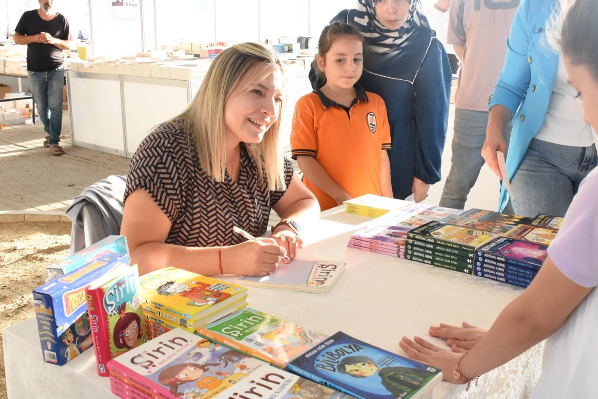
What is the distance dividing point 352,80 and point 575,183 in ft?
3.08

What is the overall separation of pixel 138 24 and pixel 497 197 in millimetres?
5965

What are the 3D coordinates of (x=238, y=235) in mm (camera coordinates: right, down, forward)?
(-187, 110, 1856)

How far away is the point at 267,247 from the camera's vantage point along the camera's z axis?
1.55 meters

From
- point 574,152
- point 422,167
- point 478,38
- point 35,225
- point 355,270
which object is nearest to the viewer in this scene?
point 355,270

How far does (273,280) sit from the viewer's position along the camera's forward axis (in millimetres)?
1501

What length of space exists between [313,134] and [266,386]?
1676 millimetres

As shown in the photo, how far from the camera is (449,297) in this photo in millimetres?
1415

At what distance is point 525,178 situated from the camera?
6.78 feet

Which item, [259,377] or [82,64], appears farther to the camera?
[82,64]

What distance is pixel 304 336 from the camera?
1.09 meters

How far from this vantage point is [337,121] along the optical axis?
2486 millimetres

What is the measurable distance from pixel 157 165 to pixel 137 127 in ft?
16.7

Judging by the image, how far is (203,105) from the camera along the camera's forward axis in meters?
1.79

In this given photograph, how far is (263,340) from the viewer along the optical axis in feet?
3.52

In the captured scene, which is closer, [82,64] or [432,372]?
[432,372]

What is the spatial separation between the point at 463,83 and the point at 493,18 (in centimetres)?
38

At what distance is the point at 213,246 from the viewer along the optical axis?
1795mm

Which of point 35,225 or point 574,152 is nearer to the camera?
point 574,152

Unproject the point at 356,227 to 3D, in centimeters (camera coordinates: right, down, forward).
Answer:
(19, 9, 197)

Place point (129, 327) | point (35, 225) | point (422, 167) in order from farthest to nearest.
1. point (35, 225)
2. point (422, 167)
3. point (129, 327)

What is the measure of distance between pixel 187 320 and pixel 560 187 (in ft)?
4.68

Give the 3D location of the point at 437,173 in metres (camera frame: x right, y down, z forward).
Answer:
(0.64, -0.12, 2.76)
